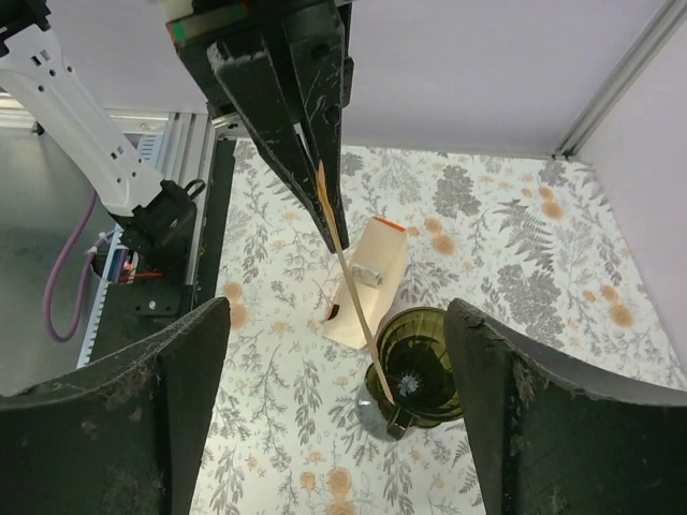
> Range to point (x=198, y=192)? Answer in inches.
26.9 in.
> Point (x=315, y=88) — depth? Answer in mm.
172 mm.
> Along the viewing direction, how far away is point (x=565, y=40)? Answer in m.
0.693 m.
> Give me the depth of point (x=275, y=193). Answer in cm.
71.7 cm.
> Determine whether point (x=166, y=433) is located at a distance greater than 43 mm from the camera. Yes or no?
Yes.
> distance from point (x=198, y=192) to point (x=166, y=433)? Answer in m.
0.636 m.
